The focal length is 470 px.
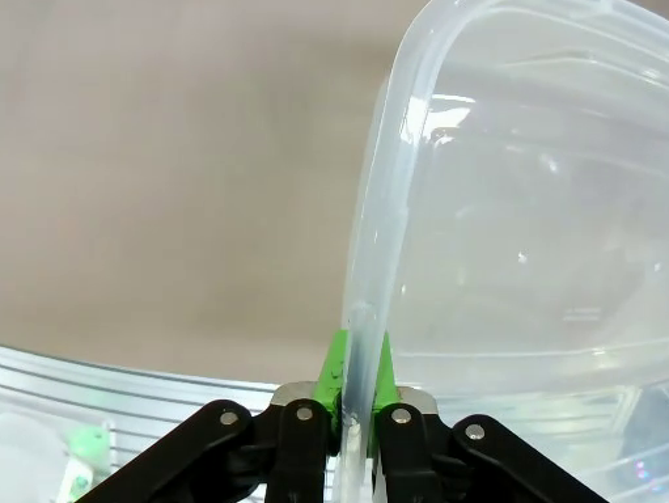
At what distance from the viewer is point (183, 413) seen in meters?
0.527

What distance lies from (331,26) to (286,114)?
0.069 m

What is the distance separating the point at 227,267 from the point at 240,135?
9.5 cm

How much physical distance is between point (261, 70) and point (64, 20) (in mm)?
147

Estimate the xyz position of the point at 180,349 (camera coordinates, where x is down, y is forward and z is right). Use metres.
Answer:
(0.075, 0.347, -0.119)

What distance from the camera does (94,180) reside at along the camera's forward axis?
300 millimetres

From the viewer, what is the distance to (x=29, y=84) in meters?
0.271

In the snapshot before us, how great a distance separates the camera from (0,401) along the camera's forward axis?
47.2 cm

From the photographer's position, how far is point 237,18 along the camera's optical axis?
0.945 ft

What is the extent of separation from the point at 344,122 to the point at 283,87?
49 millimetres

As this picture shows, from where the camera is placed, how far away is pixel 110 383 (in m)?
0.497

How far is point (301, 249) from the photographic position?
343 mm

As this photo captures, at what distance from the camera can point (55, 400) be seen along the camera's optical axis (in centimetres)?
48.8

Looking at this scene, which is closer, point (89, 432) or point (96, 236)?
point (96, 236)

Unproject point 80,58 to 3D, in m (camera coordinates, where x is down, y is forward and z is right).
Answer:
(-0.132, 0.274, -0.174)

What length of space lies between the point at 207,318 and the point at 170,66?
7.25 inches

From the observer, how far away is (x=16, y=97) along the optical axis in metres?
0.271

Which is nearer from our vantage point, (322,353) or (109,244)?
(109,244)

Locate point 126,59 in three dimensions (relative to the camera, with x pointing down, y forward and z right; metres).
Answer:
(-0.129, 0.282, -0.141)

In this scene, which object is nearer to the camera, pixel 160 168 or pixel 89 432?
pixel 160 168

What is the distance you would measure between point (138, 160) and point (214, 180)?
0.182 ft
